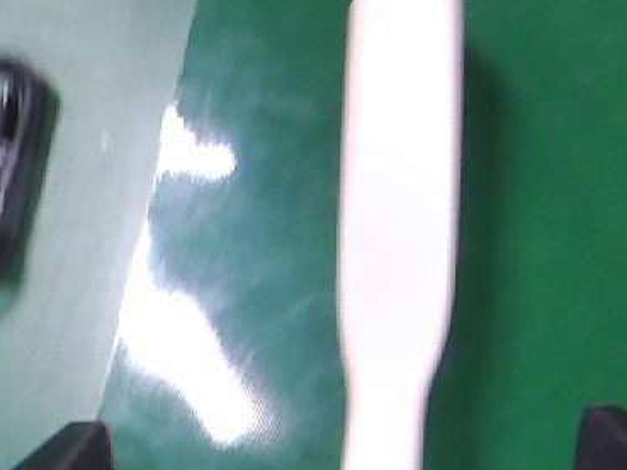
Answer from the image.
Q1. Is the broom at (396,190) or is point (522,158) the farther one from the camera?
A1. Point (522,158)

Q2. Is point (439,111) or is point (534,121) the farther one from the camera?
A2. Point (534,121)

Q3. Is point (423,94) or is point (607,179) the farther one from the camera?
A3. Point (607,179)

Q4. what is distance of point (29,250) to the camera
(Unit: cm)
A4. 34.8 cm

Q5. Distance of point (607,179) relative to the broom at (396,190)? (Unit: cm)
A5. 10.1 cm

